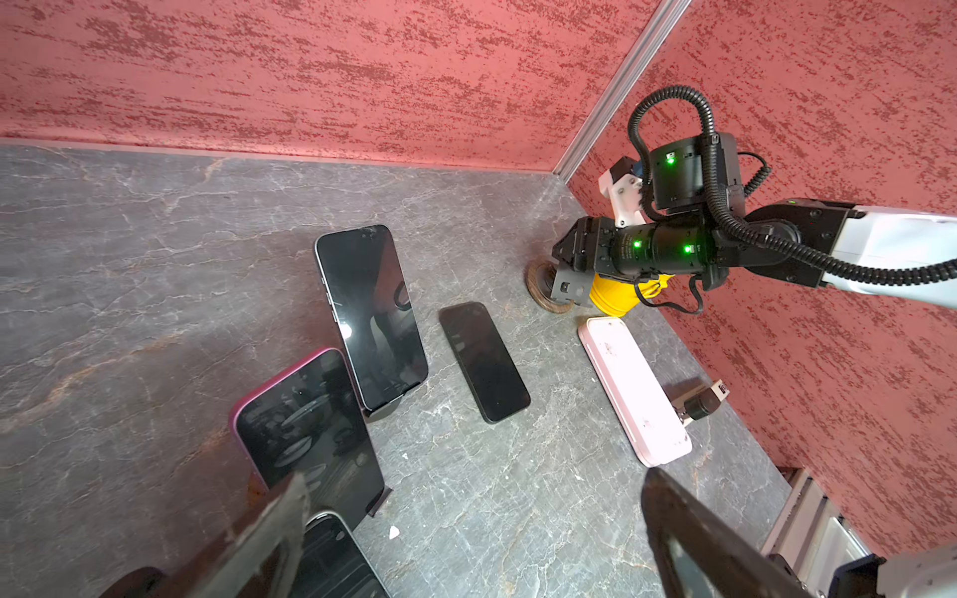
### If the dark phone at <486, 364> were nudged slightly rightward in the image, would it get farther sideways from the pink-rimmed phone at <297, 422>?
Yes.

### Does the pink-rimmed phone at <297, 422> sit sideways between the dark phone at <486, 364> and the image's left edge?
Yes.

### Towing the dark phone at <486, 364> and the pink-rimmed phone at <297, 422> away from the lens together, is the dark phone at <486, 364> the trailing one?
No.

